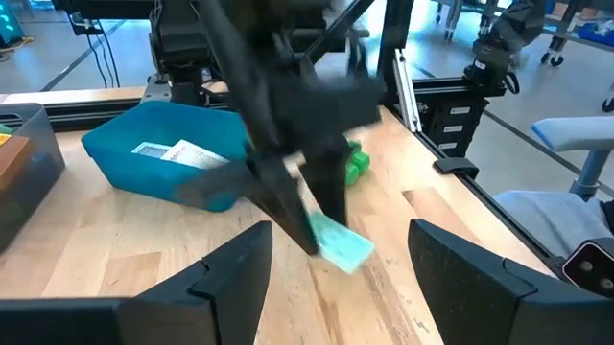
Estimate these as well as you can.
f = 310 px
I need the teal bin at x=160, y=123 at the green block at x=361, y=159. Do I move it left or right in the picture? right
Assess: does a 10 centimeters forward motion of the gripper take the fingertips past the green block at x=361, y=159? No
